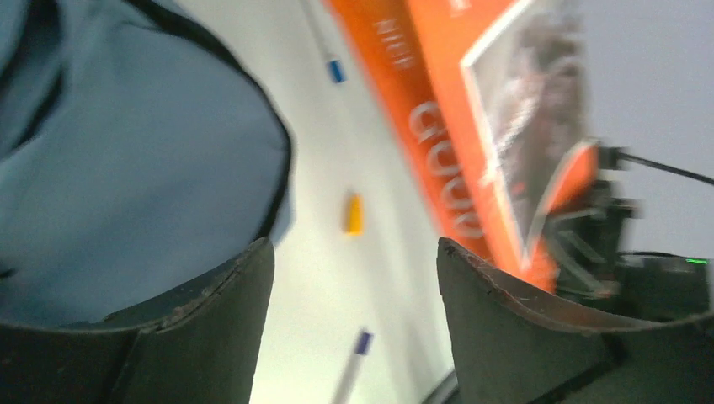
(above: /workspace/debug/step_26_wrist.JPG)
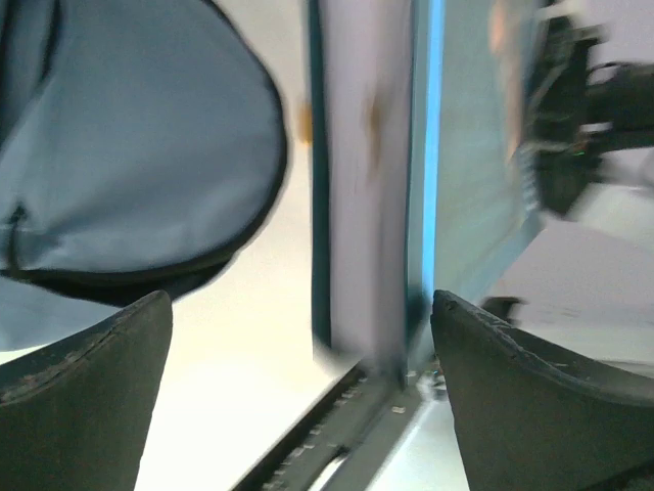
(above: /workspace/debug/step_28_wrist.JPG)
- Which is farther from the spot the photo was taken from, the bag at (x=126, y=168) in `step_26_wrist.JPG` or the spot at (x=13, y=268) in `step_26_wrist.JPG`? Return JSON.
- {"value": "bag at (x=126, y=168) in `step_26_wrist.JPG`"}
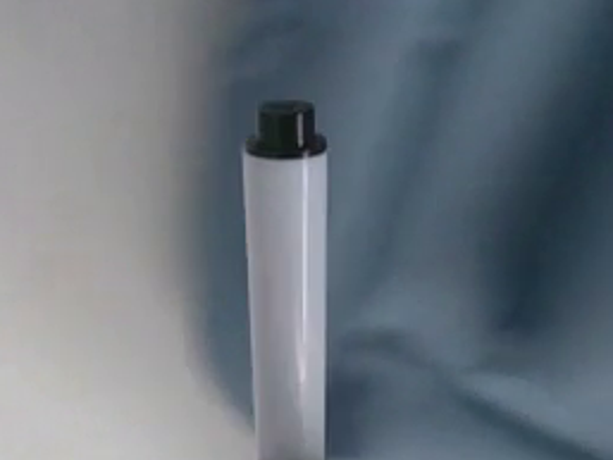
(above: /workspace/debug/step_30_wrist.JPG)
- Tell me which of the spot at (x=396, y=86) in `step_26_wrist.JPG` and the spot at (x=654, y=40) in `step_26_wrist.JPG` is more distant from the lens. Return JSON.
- {"value": "spot at (x=654, y=40) in `step_26_wrist.JPG`"}
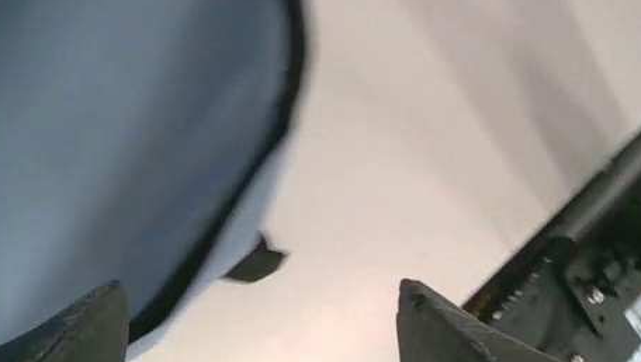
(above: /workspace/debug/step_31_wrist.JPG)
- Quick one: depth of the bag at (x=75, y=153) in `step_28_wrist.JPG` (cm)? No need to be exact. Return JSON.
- {"value_cm": 31}
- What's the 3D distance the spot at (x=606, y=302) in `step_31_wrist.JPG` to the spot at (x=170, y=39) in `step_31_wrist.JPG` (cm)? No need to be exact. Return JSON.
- {"value_cm": 41}
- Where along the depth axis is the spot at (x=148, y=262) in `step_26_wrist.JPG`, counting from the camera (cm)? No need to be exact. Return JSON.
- {"value_cm": 27}
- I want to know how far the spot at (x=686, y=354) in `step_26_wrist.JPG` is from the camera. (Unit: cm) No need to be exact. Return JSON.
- {"value_cm": 4}
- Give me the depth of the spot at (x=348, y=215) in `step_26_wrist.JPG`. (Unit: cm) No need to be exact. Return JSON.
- {"value_cm": 51}
